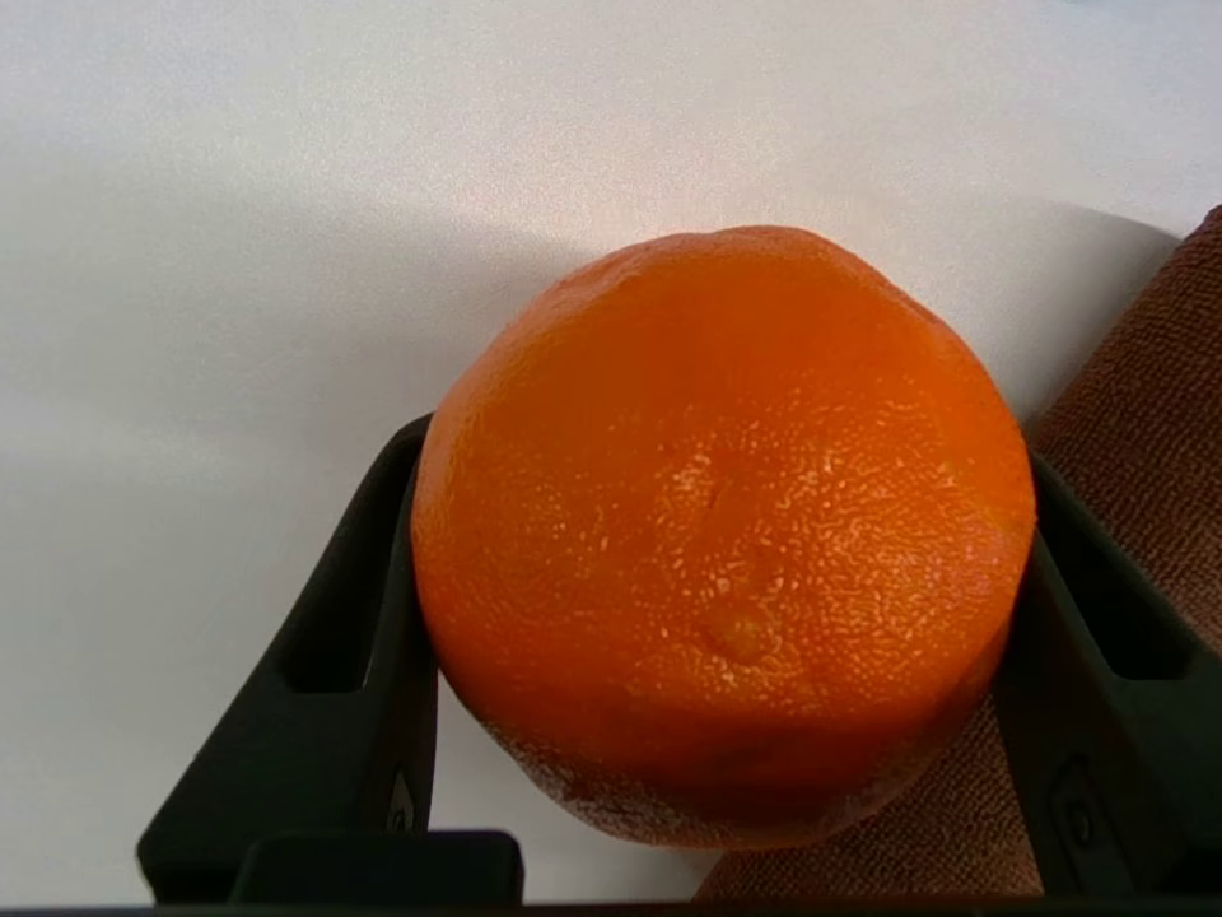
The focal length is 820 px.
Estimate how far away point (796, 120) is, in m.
0.135
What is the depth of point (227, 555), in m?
0.140
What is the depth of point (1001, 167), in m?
0.140
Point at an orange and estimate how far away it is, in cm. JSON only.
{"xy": [726, 498], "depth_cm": 7.3}
